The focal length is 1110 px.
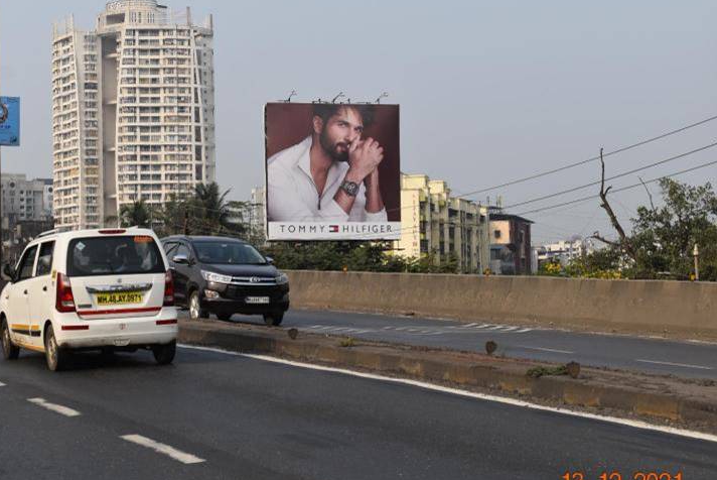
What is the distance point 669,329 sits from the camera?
21000 millimetres

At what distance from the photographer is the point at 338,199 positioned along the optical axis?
56.0 meters

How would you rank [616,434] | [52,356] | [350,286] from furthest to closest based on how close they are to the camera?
[350,286] > [52,356] > [616,434]

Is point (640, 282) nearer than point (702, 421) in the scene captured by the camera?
No

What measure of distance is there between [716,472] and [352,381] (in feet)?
18.3

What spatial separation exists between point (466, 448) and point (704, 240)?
1275 inches

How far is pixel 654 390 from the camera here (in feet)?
32.3

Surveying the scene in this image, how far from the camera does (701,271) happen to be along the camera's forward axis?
1277 inches

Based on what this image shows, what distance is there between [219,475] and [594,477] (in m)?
2.39

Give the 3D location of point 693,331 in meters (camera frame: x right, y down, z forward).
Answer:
(6.12, 1.67, 20.44)

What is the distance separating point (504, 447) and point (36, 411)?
4.54 m

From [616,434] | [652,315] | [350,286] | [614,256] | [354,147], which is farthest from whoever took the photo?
[354,147]

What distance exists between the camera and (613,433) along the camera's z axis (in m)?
8.66

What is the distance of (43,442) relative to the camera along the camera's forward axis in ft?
28.0

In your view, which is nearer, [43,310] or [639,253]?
[43,310]

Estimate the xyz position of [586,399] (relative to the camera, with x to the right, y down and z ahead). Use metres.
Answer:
(2.09, 1.46, 10.21)

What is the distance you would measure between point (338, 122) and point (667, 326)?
120 ft

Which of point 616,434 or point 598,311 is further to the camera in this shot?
point 598,311

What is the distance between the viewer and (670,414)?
9355mm

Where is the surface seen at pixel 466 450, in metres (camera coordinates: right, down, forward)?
(0.78, 1.51, 8.03)

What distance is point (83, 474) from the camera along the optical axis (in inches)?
286

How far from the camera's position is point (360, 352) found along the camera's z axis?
13.9 metres

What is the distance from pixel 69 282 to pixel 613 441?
7.69 m
